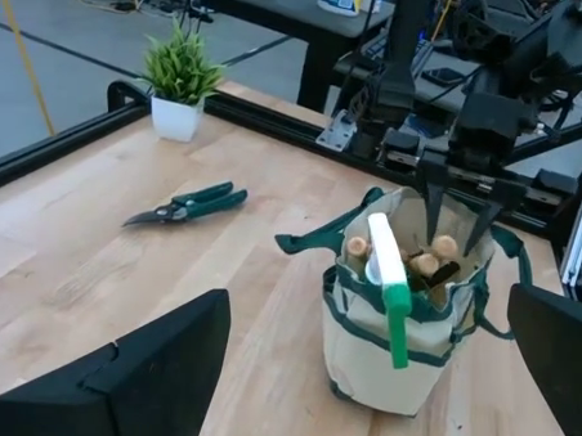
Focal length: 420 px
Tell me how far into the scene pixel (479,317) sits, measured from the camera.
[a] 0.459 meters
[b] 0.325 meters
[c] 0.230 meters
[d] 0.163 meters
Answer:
[b]
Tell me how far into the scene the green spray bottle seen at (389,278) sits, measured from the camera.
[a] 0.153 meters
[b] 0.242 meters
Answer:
[b]
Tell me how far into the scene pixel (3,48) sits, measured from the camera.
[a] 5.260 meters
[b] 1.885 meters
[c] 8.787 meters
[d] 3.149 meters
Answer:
[d]
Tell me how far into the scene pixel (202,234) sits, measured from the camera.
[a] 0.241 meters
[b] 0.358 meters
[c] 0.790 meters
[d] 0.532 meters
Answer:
[d]
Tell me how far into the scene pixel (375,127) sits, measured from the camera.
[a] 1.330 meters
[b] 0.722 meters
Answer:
[b]
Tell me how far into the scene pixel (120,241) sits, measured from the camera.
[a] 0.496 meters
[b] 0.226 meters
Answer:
[a]
